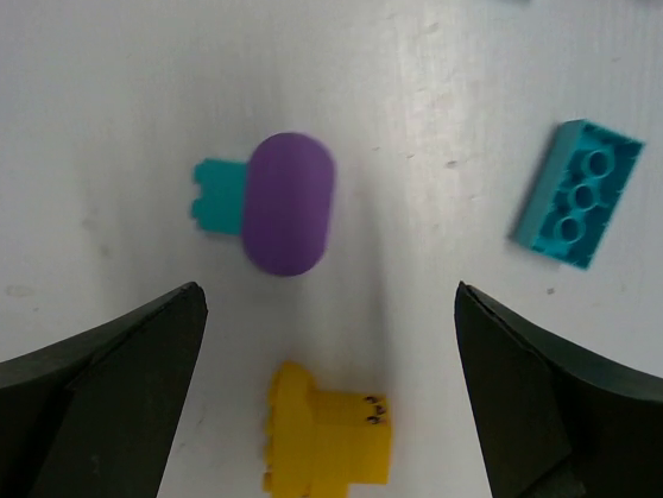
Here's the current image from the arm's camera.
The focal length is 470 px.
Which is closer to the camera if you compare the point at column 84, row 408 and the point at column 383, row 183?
The point at column 84, row 408
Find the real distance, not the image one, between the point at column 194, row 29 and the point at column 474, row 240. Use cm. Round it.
17 centimeters
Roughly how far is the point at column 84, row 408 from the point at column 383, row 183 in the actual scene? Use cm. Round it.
17 centimeters
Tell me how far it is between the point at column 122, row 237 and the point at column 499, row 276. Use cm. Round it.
19 centimeters
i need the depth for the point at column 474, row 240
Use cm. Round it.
24 centimeters
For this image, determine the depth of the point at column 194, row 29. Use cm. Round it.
22 centimeters
